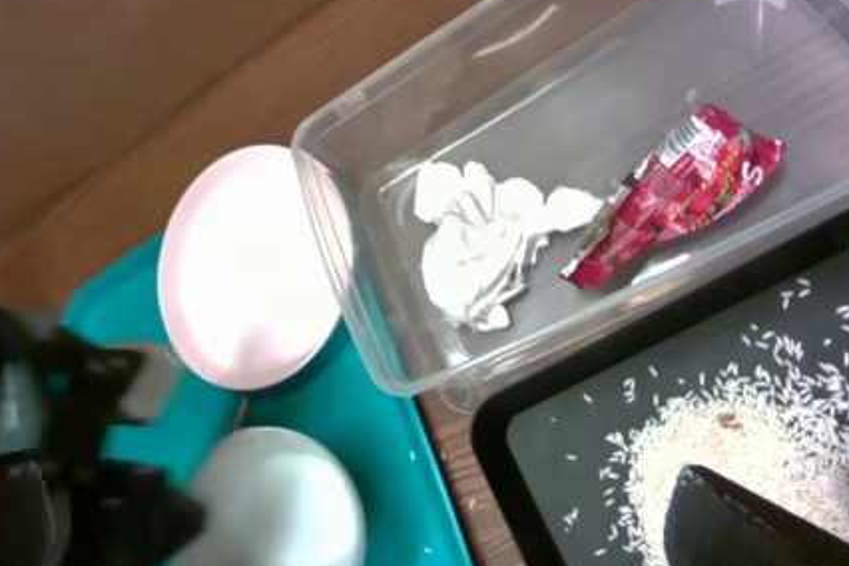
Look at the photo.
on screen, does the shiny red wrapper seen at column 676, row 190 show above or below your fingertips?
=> Above
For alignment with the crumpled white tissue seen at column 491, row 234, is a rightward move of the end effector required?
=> Yes
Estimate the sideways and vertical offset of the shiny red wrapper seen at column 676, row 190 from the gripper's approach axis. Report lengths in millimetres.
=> 183 to the right / 45 down
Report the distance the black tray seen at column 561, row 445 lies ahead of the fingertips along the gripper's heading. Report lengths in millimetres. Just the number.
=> 230
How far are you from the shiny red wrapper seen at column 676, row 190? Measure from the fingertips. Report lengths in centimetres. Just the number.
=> 34.1
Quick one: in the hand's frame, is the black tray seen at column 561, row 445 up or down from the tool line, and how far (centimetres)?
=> 18.5 down
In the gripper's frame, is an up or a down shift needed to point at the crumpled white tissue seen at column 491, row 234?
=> down
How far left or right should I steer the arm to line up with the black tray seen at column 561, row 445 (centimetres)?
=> 12.0 to the right
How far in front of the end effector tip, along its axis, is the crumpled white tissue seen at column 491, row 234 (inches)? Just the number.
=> 12.0
